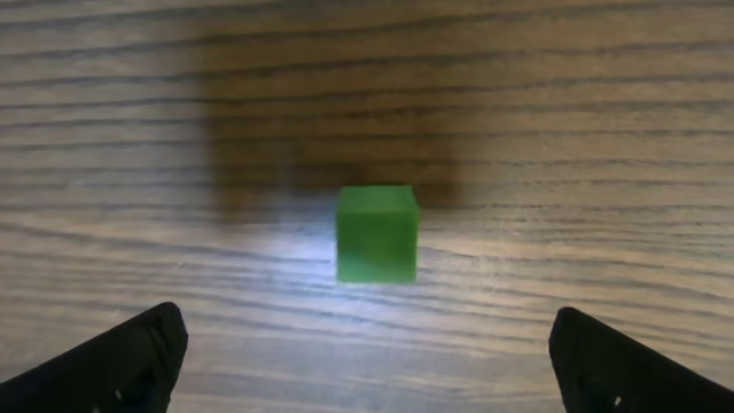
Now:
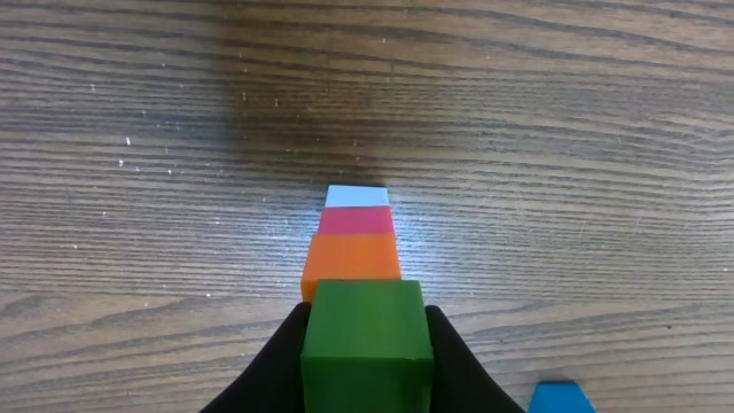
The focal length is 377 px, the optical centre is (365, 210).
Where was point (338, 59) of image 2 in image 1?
[83, 322]
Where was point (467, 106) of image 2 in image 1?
[208, 360]
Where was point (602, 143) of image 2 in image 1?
[345, 393]
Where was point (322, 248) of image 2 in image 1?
moved
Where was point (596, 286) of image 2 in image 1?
out of view
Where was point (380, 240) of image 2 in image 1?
moved
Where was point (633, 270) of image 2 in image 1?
out of view
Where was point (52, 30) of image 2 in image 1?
out of view
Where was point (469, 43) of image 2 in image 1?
[199, 314]
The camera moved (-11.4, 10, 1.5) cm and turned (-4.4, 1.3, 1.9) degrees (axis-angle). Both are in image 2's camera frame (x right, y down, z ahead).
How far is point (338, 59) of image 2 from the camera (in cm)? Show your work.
Match in image 1: (83, 322)
Lens distortion: small
With the camera's turn undone = (83, 322) rotated by (4.4, -1.3, -1.9) degrees = (79, 302)
Shift in x = 79 - 338 = -259 px
Pixels from centre = 79 - 365 = -286 px
Depth = (focal length * move right - pixels from centre * move ahead) / shift = (377 * (-11.4) - (-286) * 1.5) / (-259) = (-4297.8 - (-429)) / (-259) = -3868.8 / (-259) = 14.9 cm
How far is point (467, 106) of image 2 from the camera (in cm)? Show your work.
Match in image 1: (208, 360)
Lens distortion: small
With the camera's turn undone = (208, 360) rotated by (4.4, -1.3, -1.9) degrees = (207, 334)
Shift in x = 207 - 467 = -260 px
Pixels from centre = 207 - 365 = -158 px
Depth = (focal length * move right - pixels from centre * move ahead) / shift = (377 * (-11.4) - (-158) * 1.5) / (-260) = (-4297.8 - (-237)) / (-260) = -4060.8 / (-260) = 15.6 cm
